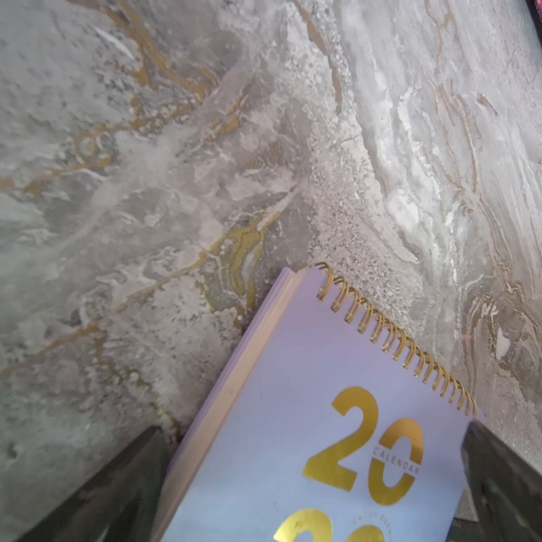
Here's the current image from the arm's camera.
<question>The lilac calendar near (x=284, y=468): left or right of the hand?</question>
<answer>left</answer>
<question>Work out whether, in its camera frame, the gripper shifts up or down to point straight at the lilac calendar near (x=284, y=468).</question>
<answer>down</answer>
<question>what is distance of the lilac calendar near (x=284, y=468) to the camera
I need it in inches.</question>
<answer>~4.2 inches</answer>
